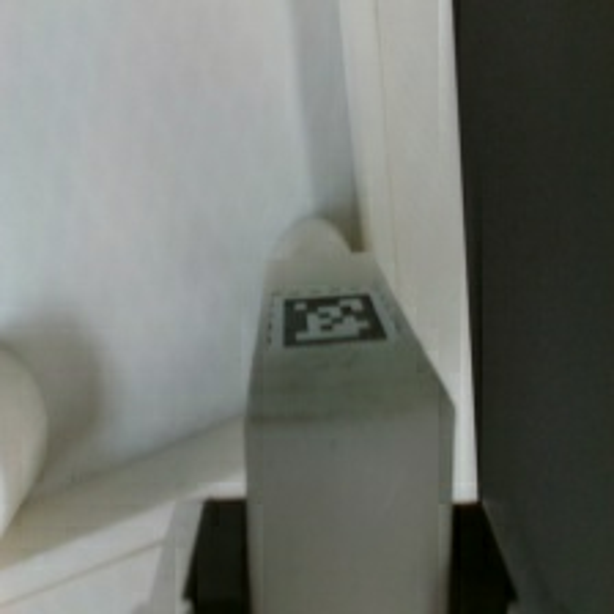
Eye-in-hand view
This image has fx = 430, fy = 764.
please estimate depth for the point at (596, 215)
I need it in cm. Answer in JSON.

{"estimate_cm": 16.3}

What's the depth to the point at (327, 242) in cm? Answer in JSON.

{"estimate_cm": 14.2}

What is the direct line distance between the point at (585, 201) and the point at (596, 215) in cm? Answer in JSON.

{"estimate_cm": 0.6}

How far off is the point at (50, 483) from whoever took this picture in cm? Answer in JSON.

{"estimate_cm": 15.7}

In this picture, how far from the camera is the point at (154, 390) in cm? Answer in JSON.

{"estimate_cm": 15.5}

